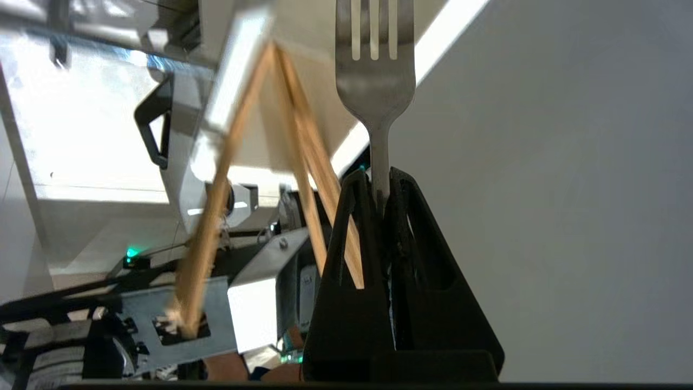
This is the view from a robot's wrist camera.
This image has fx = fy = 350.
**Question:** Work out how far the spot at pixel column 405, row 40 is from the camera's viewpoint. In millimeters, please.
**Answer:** 119 millimeters

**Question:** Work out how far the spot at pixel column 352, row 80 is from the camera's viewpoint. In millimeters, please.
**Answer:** 120 millimeters

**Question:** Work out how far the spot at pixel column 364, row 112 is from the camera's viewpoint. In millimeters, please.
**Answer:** 120 millimeters

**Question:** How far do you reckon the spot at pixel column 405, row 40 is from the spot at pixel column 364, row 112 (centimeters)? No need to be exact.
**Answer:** 3 centimeters

